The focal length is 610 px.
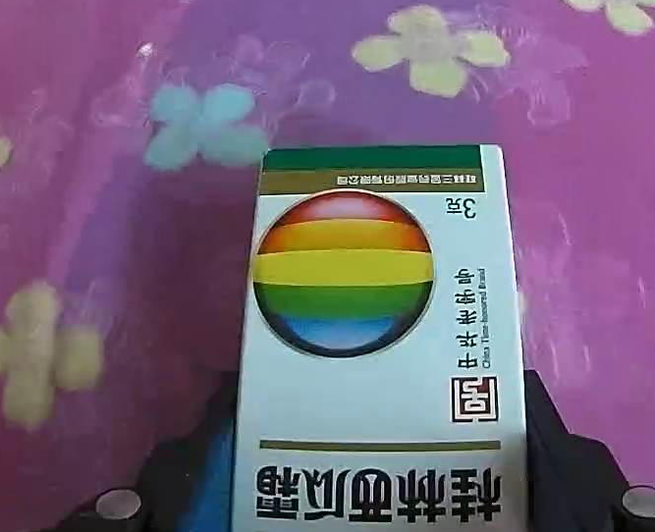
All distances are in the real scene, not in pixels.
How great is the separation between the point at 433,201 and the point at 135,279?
82 millimetres

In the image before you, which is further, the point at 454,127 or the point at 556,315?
the point at 454,127

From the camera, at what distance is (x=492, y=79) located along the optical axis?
0.165 meters

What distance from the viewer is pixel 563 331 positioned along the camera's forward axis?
0.131m

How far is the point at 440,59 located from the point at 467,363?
0.344 feet

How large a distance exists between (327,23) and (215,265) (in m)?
0.088

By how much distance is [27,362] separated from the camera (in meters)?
0.146

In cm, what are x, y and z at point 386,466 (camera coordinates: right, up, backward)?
(0.9, -3.3, -9.6)

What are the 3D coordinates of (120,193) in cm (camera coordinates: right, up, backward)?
(-5.9, 2.0, -16.5)

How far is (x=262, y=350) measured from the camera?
0.348 ft

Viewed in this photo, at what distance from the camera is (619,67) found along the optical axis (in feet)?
0.528

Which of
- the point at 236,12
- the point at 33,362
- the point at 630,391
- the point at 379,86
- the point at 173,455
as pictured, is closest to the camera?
the point at 173,455

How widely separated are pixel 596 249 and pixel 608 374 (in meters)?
0.032

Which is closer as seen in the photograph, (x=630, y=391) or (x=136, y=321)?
(x=630, y=391)

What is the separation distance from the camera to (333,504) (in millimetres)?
94

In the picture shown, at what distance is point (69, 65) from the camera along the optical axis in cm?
19.4

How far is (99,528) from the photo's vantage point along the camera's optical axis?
0.245ft

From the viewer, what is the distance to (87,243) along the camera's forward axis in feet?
0.522

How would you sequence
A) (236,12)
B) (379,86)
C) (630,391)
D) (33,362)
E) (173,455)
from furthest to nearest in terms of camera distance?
(236,12)
(379,86)
(33,362)
(630,391)
(173,455)

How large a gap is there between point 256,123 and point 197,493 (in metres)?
0.112

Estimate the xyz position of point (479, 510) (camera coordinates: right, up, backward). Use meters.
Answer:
(0.024, -0.040, -0.091)

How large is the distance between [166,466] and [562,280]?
3.83 inches

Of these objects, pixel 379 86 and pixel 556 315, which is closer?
pixel 556 315
